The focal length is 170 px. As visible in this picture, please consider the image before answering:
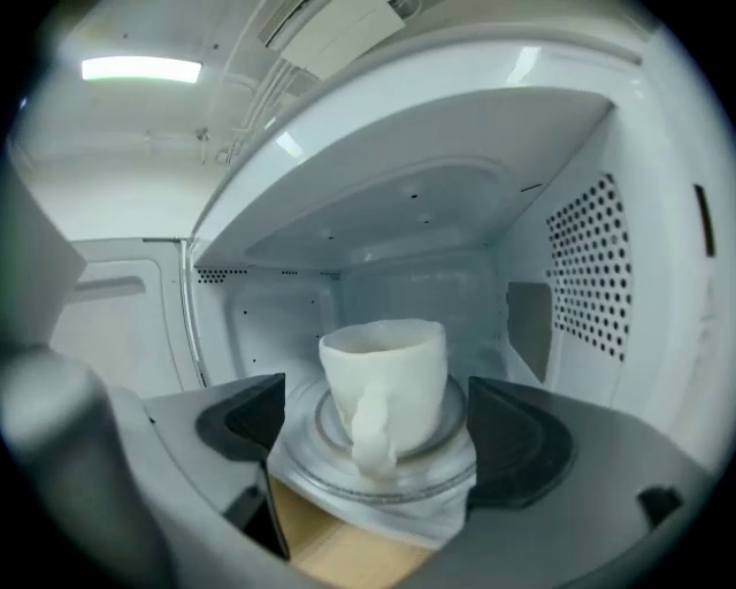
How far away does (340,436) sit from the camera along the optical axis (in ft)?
0.43

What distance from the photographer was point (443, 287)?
0.27 m

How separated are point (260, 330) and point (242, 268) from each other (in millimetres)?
88

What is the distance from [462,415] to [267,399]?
166 mm

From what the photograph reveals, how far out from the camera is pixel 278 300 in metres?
0.24

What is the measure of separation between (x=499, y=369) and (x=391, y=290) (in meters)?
0.21

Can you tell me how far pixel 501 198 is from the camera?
0.276ft

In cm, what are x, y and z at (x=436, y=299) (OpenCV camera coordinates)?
(10.8, 0.9, 27.9)

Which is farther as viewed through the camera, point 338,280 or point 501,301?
point 338,280

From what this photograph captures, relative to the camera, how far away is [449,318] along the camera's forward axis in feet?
0.89

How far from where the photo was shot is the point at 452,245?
233mm

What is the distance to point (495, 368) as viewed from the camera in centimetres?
19.3

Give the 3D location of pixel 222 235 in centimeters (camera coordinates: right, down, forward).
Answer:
(-9.7, -3.9, 9.0)

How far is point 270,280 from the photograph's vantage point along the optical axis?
0.734ft

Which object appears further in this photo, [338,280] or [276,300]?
[338,280]

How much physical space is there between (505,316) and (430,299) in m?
0.12

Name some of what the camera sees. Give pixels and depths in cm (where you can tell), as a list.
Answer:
- white cup (385,379): 9.7 cm
- glass turntable (414,473)

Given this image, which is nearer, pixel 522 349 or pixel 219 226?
pixel 219 226
